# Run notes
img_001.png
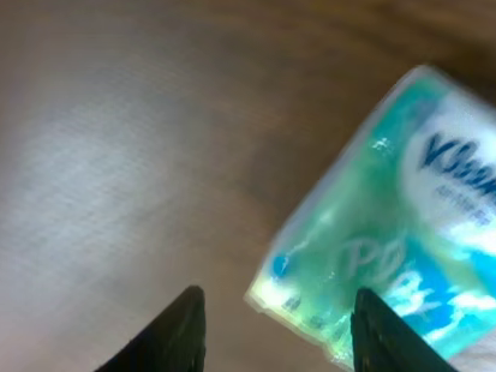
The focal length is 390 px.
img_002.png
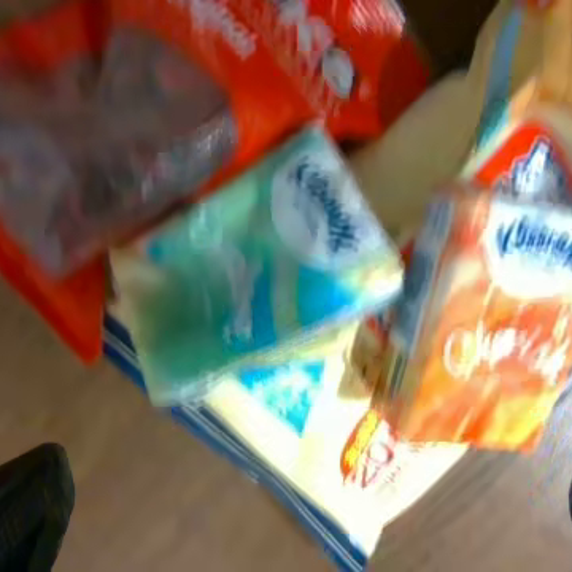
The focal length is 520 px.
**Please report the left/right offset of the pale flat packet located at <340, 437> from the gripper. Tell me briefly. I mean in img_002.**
Just about 0.7 cm right.

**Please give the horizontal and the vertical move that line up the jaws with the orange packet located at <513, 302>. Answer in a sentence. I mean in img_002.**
You'd go 5.4 cm right and 0.7 cm up.

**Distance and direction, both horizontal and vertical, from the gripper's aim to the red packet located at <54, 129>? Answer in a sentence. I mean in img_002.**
I'd say 7.2 cm left and 5.2 cm up.

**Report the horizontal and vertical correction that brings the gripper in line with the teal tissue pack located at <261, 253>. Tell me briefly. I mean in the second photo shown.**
1.6 cm left and 2.0 cm up in the tool frame.

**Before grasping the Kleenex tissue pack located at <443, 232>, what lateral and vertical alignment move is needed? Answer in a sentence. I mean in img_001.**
4.3 cm right and 1.3 cm up should do it.

